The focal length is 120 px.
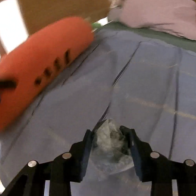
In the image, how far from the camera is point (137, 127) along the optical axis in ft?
0.675

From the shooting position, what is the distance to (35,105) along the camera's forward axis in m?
0.280

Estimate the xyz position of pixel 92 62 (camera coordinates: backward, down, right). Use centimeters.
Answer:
(-36.9, -11.3, -1.8)

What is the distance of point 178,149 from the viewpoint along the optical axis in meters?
0.160

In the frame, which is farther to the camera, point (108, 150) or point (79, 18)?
point (79, 18)

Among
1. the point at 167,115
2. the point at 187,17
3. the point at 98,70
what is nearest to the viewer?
the point at 167,115

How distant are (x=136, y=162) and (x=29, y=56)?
28.6cm

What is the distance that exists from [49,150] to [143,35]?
575 mm

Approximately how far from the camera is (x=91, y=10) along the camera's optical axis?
0.595 metres

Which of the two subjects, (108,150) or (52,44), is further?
(52,44)

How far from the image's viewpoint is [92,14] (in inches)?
24.39

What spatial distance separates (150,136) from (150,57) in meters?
0.263

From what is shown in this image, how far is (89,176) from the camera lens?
0.164m

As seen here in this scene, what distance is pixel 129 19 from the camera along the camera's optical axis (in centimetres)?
56.0

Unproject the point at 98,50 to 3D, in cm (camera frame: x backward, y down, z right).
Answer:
(-41.9, -17.5, -0.2)

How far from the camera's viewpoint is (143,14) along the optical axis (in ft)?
1.667

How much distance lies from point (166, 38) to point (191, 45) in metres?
0.127
